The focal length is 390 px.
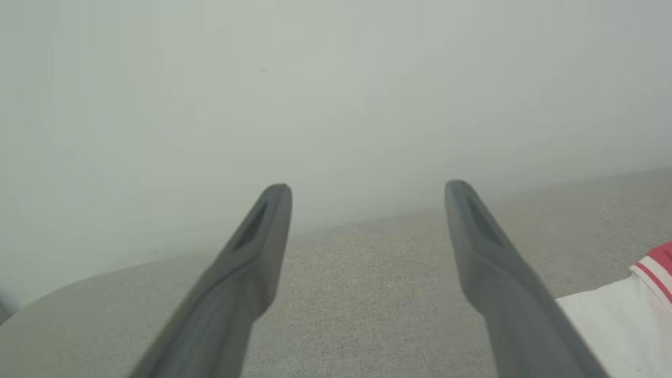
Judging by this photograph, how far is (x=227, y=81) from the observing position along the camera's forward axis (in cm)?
54.5

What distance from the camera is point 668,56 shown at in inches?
20.26

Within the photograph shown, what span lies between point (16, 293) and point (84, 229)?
0.661 feet

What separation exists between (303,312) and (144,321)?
0.485ft

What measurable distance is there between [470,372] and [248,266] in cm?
21.1

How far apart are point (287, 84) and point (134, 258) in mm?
385

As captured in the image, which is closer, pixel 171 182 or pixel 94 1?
pixel 94 1

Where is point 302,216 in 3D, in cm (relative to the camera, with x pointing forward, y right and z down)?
(63.1, -5.3, 4.3)

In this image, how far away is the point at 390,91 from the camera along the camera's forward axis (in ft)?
1.79

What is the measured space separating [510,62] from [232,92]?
0.39 m

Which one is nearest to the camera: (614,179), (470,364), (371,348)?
(470,364)

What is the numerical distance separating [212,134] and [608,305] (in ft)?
1.69

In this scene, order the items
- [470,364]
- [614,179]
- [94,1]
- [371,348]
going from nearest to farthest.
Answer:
[470,364]
[371,348]
[614,179]
[94,1]

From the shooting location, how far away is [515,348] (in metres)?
0.06

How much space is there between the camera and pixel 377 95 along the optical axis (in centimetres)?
54.8

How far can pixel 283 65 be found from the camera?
0.53 metres

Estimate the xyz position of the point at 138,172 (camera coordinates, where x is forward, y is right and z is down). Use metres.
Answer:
(0.607, -0.288, -0.026)

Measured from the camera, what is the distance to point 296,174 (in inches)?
23.76

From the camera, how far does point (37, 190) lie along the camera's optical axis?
0.62m

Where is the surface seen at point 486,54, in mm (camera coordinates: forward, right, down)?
(520, 212, -191)

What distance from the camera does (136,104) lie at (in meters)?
0.56

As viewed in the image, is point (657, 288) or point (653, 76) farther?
point (653, 76)

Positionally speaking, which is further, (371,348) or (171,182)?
(171,182)
